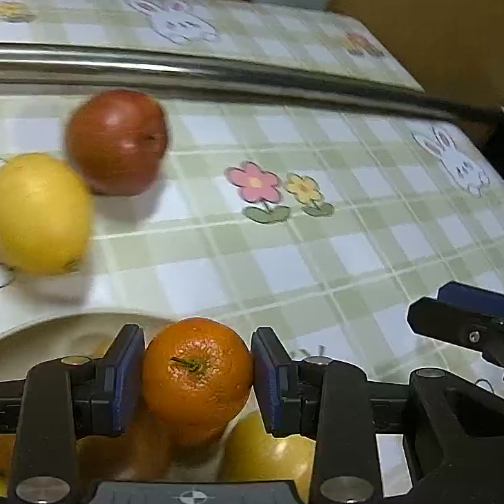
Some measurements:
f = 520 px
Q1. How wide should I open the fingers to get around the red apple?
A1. ~5.9 cm

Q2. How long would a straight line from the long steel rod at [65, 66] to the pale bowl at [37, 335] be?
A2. ~20.1 cm

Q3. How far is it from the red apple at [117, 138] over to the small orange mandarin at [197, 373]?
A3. ~16.3 cm

